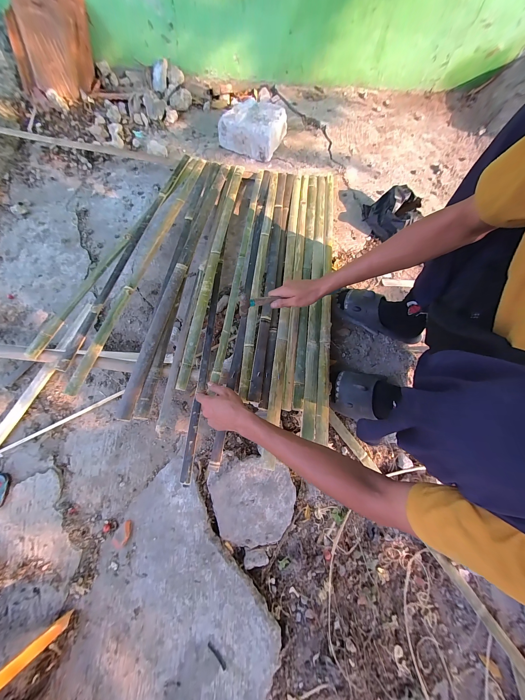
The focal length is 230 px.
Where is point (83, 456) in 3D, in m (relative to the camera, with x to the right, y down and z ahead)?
(-0.483, 0.286, 0.613)

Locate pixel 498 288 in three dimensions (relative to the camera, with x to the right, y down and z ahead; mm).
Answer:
(375, -98, 361)

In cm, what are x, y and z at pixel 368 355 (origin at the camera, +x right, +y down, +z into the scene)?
(32.5, 1.8, 69.8)

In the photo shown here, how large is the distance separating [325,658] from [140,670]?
14.57 inches

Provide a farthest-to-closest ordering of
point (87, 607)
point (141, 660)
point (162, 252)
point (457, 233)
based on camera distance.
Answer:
point (162, 252) > point (87, 607) > point (141, 660) > point (457, 233)

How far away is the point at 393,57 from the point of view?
0.979 metres

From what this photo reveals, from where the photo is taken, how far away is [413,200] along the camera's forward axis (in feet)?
2.716

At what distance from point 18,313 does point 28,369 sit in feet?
0.671

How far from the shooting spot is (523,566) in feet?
0.634

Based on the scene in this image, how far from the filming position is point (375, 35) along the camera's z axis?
35.92 inches

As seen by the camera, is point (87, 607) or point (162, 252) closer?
point (87, 607)

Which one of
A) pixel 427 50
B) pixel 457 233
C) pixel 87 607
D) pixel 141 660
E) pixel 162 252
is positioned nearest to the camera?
pixel 457 233

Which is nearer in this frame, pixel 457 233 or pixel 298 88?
pixel 457 233

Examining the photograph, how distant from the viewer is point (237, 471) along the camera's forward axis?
563 mm

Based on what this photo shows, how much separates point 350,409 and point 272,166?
1000mm

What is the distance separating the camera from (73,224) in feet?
2.809

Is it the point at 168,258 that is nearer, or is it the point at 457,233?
the point at 457,233

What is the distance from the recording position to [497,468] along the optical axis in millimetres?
182

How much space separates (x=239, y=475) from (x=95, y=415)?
44.5 centimetres

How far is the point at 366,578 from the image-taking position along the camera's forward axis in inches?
20.88

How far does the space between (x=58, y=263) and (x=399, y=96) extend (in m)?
1.640

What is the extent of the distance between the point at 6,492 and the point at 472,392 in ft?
3.196

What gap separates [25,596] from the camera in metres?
0.522
